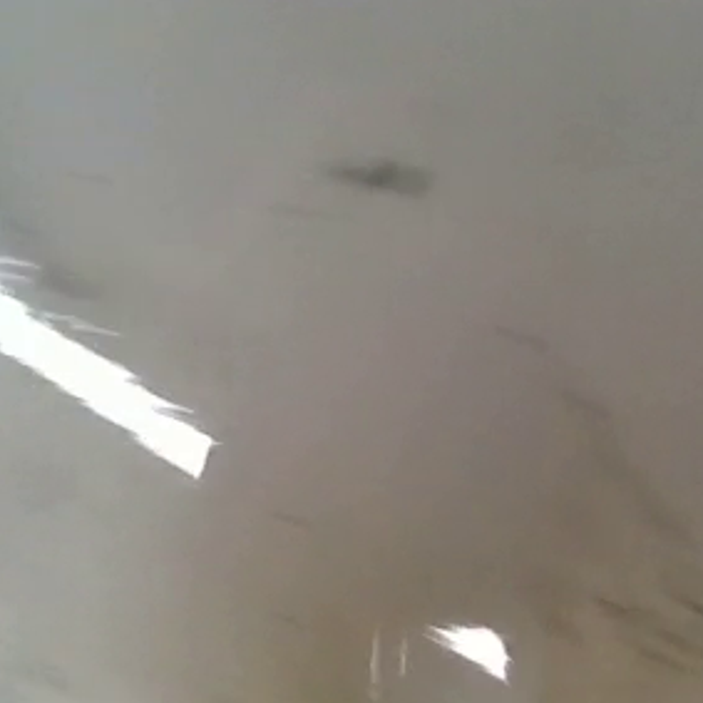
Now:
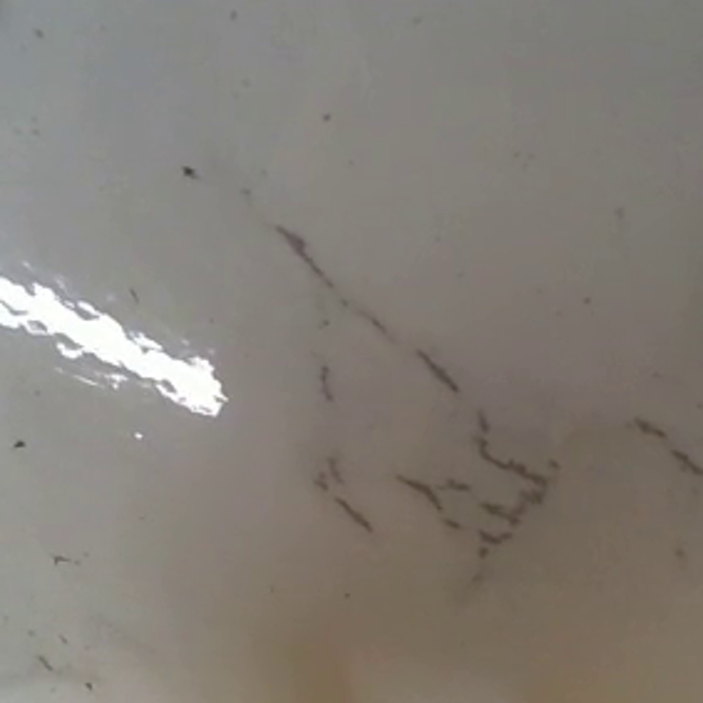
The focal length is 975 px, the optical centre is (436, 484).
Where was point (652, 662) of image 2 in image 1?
out of view
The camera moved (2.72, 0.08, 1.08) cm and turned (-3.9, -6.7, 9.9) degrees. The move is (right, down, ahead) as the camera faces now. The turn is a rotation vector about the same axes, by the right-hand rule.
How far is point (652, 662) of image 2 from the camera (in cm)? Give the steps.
In image 1: out of view, so can't triangulate
Depth ≈ 7.9 cm
